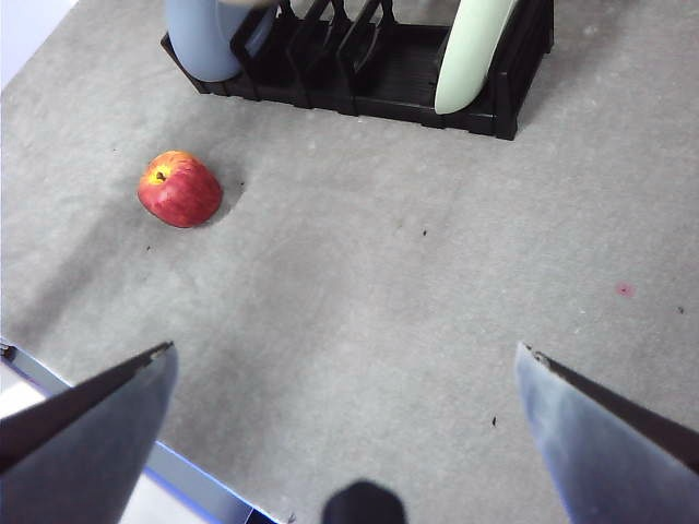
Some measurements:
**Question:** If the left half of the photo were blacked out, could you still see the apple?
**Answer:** No.

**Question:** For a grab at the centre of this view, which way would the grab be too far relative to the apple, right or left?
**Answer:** Right.

